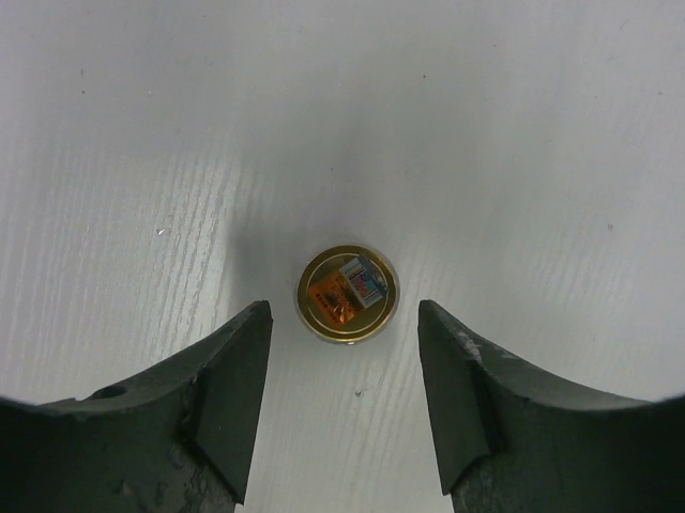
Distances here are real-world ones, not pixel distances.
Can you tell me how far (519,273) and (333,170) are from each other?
0.295ft

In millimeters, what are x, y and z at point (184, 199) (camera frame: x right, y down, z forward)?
(-61, -21, 155)

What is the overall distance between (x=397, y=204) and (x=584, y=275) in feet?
0.295

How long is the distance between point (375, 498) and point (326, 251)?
4.53 inches

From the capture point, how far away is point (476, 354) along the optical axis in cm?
9.4

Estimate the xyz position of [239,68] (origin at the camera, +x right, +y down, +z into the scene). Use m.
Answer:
(-0.040, -0.068, 0.151)

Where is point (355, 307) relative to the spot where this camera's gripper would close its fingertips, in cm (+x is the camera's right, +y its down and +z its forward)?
(0.5, 0.0, 0.8)

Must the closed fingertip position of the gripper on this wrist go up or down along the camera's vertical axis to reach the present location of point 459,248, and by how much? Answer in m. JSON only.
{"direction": "up", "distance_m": 0.022}

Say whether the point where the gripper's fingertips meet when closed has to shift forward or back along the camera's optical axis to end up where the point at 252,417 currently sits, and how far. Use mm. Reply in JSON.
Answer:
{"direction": "back", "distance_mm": 30}

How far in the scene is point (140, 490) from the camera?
6.0 centimetres

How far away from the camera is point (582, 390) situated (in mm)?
73

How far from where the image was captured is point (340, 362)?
173 mm

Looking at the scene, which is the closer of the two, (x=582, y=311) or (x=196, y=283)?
(x=196, y=283)

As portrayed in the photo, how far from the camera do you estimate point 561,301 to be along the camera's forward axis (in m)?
0.182

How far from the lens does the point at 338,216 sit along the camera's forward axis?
6.44 inches

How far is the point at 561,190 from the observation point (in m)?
0.174

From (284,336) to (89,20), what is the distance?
133 millimetres

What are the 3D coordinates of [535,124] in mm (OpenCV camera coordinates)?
(76, -54, 169)

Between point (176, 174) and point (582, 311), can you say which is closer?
point (176, 174)

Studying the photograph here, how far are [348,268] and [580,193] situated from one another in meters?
0.105

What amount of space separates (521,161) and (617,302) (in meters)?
0.079

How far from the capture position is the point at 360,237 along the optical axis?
166 mm

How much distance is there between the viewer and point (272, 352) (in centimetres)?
16.8

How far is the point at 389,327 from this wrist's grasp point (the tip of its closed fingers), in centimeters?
3.2

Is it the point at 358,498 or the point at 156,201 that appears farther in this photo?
the point at 358,498
